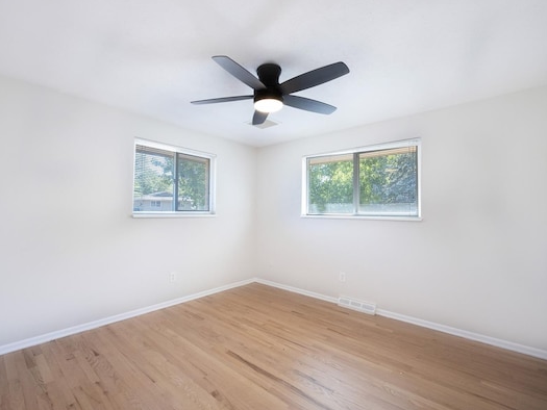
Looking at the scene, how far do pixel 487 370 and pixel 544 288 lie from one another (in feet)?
3.20

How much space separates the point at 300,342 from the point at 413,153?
260 centimetres

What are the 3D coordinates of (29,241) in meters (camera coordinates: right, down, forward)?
(-2.30, 0.35, 2.26)

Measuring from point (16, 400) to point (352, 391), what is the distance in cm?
232

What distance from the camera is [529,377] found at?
2139mm

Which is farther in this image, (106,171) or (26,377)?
(106,171)

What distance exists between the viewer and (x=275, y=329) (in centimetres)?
281

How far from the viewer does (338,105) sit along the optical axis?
2930 millimetres

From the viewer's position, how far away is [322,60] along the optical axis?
2.08 metres

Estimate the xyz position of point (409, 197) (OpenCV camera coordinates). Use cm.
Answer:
(168, -9, 331)

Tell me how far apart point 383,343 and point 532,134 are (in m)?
2.44

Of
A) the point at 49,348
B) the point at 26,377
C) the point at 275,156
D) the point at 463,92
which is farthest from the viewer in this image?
the point at 275,156

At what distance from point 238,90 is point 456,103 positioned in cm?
236

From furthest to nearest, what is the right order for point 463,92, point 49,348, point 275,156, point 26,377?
point 275,156, point 463,92, point 49,348, point 26,377

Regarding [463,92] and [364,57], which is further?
[463,92]

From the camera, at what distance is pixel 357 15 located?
64.1 inches

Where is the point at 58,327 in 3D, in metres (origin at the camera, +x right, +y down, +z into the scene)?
(-2.17, 1.23, 2.42)

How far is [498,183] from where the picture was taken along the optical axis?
2.72 meters

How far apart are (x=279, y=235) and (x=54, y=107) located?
11.1ft

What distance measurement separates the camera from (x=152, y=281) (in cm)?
320

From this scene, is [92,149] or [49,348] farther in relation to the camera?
[92,149]

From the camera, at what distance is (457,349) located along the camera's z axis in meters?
2.55

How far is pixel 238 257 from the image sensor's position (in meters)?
4.42
